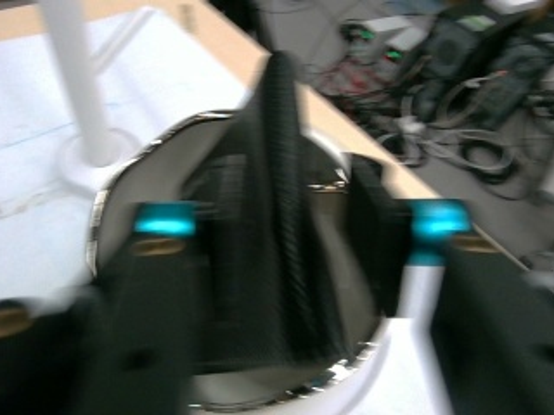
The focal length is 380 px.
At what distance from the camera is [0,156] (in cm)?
26.2

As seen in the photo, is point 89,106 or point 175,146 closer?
point 175,146

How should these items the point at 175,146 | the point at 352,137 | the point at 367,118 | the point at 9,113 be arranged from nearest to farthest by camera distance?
the point at 175,146
the point at 9,113
the point at 352,137
the point at 367,118

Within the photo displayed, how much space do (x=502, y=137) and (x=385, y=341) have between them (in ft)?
4.940

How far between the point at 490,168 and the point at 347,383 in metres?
1.351

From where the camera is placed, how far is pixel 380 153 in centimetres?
35.3

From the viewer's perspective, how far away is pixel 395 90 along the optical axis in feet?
4.738

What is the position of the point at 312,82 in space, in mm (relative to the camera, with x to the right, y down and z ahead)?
(140, -500, 1502)

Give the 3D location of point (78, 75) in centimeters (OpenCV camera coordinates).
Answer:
(-10.9, -7.3, 20.1)

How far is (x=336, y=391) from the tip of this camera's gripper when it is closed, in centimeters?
12.7

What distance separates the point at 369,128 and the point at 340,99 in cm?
16.7

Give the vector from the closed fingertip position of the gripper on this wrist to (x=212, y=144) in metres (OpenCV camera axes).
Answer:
(-0.036, -0.037, 0.067)

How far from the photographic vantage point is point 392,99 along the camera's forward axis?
1.469 meters

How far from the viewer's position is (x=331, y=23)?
1.823 m

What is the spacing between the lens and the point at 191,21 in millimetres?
419

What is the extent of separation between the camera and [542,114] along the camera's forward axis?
1559 mm

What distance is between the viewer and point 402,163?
52.27 inches

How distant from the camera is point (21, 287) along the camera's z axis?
21.2 centimetres

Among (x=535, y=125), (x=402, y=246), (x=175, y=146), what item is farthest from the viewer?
(x=535, y=125)

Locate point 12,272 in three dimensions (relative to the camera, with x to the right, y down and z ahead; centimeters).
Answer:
(-15.7, 3.9, 21.6)

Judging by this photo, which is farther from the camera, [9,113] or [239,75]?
[239,75]

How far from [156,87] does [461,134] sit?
53.72 inches

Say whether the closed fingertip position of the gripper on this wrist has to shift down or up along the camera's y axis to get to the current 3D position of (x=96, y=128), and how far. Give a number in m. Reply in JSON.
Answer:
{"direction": "up", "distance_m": 0.056}

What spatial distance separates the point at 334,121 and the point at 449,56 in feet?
3.560

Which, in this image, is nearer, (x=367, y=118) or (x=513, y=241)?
(x=513, y=241)

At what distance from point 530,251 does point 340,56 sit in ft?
3.468

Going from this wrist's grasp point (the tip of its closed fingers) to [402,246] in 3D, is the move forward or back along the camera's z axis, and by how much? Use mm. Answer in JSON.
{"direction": "back", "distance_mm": 28}
